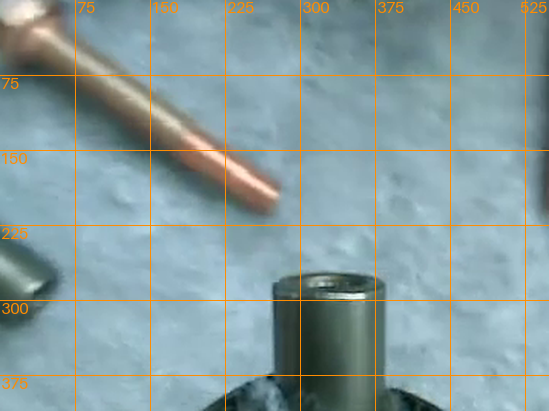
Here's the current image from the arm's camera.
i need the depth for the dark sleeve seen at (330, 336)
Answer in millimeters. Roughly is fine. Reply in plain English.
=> Measured from the camera, the dark sleeve seen at (330, 336) is 95 millimetres away.
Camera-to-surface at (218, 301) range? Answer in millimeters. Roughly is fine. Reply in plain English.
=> The camera is separated from the surface at (218, 301) by 177 millimetres.
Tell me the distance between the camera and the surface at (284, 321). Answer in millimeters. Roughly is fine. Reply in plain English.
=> The camera sees the surface at (284, 321) at a depth of 100 millimetres.
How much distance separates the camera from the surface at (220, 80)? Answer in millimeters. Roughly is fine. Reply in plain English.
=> Looking through the camera, the surface at (220, 80) is about 174 millimetres away.
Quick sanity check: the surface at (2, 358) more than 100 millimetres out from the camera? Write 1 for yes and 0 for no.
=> 1
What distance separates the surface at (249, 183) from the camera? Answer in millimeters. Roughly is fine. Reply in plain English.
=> The camera is separated from the surface at (249, 183) by 169 millimetres.
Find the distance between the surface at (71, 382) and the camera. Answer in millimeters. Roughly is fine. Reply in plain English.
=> The camera's distance to the surface at (71, 382) comes out to 180 millimetres.
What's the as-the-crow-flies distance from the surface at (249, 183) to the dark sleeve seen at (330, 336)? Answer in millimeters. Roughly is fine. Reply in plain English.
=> The Euclidean distance from the surface at (249, 183) to the dark sleeve seen at (330, 336) measures 78 millimetres.
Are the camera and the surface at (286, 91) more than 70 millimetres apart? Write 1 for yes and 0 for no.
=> 1
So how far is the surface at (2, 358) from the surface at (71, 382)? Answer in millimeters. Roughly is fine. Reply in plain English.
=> Measured in 3D, the distance from the surface at (2, 358) to the surface at (71, 382) is 18 millimetres.
